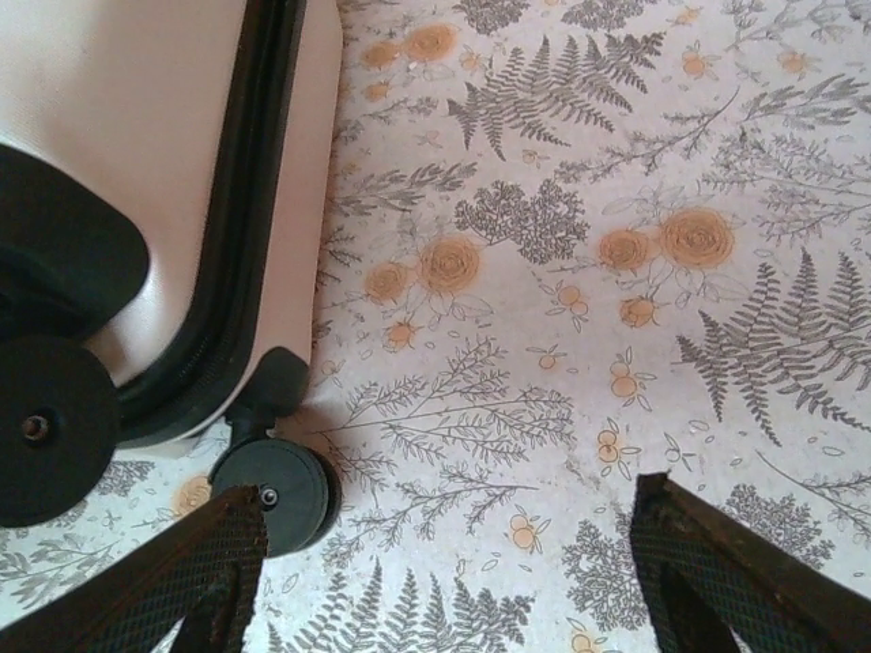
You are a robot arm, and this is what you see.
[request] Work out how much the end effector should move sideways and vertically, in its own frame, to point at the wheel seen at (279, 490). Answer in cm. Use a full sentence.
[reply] The alignment correction needed for the wheel seen at (279, 490) in the gripper's own frame is 8.0 centimetres left and 11.5 centimetres down.
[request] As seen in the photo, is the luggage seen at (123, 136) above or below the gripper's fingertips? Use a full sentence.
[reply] In the photo, the luggage seen at (123, 136) is above the gripper's fingertips.
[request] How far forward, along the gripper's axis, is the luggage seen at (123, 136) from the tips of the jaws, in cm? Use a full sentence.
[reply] Looking down the gripper's axis, the fingertips are behind the luggage seen at (123, 136) by 12.8 centimetres.
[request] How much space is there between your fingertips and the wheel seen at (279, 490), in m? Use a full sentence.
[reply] The wheel seen at (279, 490) sits 0.188 metres from the gripper's fingertips.
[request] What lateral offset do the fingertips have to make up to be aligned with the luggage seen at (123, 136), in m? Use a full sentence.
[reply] The lateral shift required before the jaws line up with the luggage seen at (123, 136) is 0.115 metres left.
